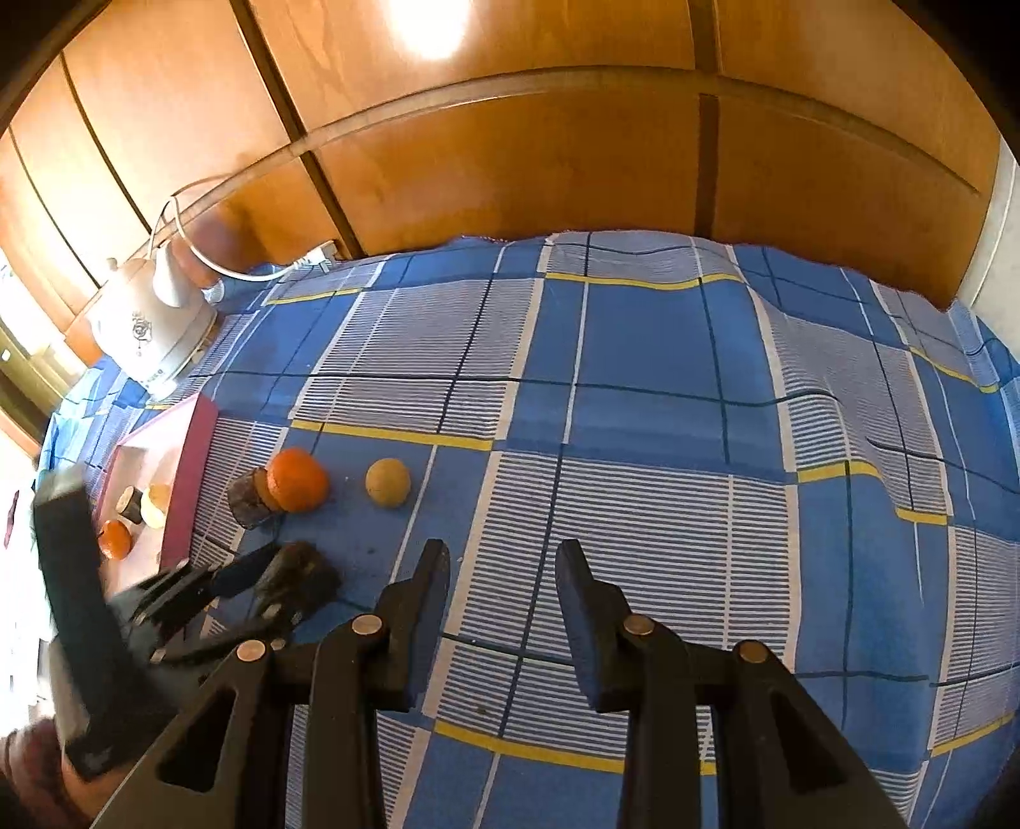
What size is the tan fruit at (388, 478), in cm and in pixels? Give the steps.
Physical size ≈ 2.9 cm
Edges: (388, 458), (388, 508)
Apparent size = 508 − 458 = 50 px
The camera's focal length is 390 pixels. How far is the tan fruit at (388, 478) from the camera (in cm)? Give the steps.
Depth = focal length × physical size / apparent size = 390 × 2.9 / 50 = 22.6 cm
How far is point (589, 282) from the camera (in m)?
0.288
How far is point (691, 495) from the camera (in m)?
0.189
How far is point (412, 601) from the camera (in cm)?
8.6
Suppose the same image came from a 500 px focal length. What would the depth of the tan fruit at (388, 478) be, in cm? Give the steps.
Depth = focal length × physical size / apparent size = 500 × 2.9 / 50 = 29.0 cm
